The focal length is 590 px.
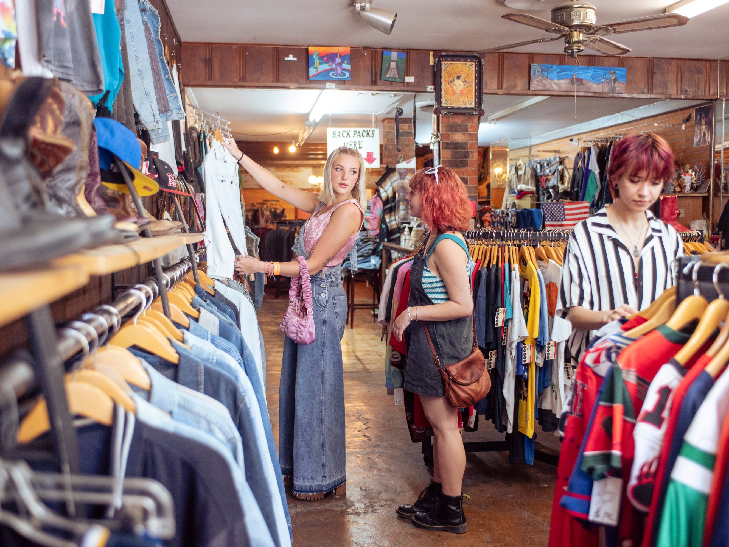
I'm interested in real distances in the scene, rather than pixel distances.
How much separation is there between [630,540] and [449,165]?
485 cm

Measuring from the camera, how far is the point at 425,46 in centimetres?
552

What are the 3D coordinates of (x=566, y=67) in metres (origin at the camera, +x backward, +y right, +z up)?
(-5.74, 1.95, 1.99)

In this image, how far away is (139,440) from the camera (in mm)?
823

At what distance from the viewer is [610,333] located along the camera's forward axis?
1.28 metres

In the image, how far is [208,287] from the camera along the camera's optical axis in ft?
7.66

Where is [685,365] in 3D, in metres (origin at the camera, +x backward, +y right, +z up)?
(-1.02, 0.55, -0.16)

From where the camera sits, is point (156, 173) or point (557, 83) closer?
point (156, 173)

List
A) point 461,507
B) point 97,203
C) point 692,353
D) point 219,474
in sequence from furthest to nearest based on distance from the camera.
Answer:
point 461,507
point 97,203
point 692,353
point 219,474

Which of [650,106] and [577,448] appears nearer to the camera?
[577,448]

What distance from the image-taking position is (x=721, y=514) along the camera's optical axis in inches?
32.7

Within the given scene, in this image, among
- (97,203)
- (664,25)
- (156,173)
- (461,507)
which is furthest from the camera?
(664,25)

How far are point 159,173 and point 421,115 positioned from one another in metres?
4.22

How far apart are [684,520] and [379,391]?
12.9 feet

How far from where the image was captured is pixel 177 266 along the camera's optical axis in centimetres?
203

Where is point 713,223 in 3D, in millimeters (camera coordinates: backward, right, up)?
(-6222, 3668, 521)

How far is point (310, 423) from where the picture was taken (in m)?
2.89

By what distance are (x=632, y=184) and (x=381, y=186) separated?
4957 mm

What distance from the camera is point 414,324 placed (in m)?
2.56

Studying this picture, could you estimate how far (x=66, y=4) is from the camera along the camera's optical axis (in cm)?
154

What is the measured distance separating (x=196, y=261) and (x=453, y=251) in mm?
1033

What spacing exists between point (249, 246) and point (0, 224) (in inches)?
137

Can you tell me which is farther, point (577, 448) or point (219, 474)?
point (577, 448)
